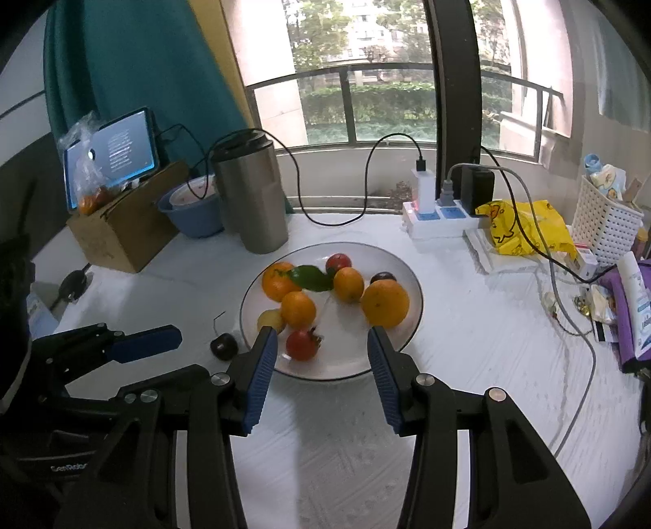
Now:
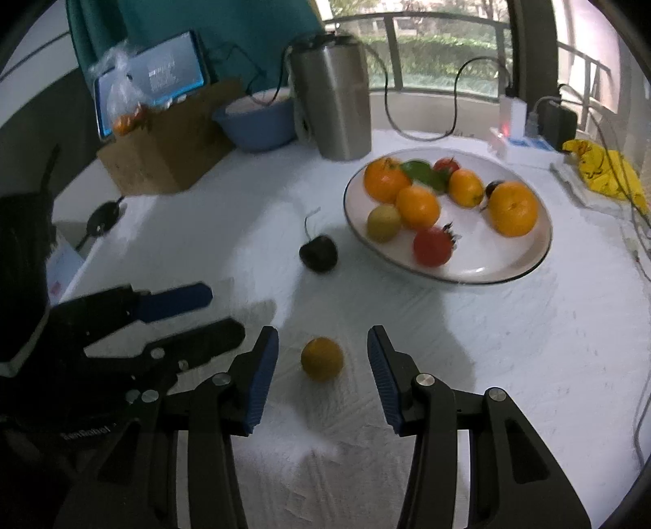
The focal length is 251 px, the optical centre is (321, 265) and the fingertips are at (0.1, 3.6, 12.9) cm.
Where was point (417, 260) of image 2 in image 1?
[290, 355]
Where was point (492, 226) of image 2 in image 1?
[368, 319]
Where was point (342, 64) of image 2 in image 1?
[254, 169]
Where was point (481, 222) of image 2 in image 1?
[361, 315]
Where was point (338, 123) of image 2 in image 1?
[254, 221]
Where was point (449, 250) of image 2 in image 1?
[314, 348]
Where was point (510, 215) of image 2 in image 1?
[377, 312]
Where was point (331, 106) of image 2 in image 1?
[248, 207]
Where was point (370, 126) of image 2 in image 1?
[284, 219]
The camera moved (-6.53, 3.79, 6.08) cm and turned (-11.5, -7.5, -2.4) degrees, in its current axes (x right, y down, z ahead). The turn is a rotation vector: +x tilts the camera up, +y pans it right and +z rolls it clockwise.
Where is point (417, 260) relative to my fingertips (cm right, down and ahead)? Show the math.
In image 1: (290, 355)
Lens distortion: too large to triangulate
Estimated depth ≈ 16.1 cm
Right of the camera ≈ 6.5 cm
Down from the camera ≈ -0.4 cm
Offset = (right, down, depth) − fingertips = (6.5, -0.4, 16.1) − (0.1, 3.6, 12.9) = (6.4, -4.0, 3.2) cm
Would closing now pinch that exact spot? no
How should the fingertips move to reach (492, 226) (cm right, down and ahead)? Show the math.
In image 1: (368, 319)
Lens distortion: too large to triangulate
Estimated depth ≈ 17.3 cm
Right of the camera ≈ 14.3 cm
Down from the camera ≈ -3.3 cm
Offset = (right, down, depth) − fingertips = (14.3, -3.3, 17.3) − (0.1, 3.6, 12.9) = (14.2, -6.9, 4.4) cm
Would closing now pinch that exact spot? no
